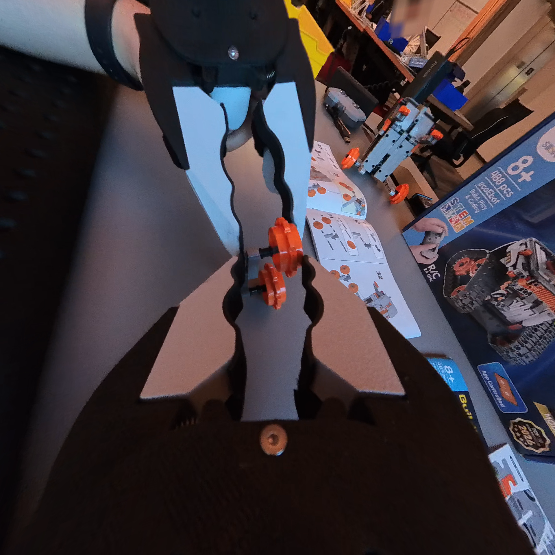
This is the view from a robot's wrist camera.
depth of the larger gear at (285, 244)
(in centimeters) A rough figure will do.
14
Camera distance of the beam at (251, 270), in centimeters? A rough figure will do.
16
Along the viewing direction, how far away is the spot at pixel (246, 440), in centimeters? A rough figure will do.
5
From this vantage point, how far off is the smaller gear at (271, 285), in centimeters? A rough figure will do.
17
